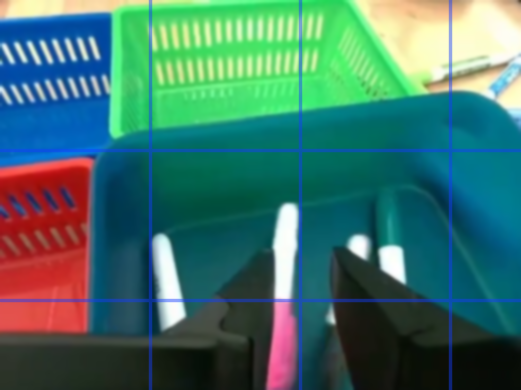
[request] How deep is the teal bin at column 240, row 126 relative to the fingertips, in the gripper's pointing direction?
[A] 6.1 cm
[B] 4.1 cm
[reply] A
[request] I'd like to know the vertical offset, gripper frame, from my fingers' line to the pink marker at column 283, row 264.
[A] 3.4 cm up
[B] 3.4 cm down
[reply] B
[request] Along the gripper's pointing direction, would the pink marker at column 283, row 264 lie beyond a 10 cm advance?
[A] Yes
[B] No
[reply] B
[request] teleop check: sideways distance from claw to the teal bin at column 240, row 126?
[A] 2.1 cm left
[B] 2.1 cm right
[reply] A
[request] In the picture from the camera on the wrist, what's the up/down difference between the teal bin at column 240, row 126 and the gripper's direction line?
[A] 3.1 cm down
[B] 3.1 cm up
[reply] B
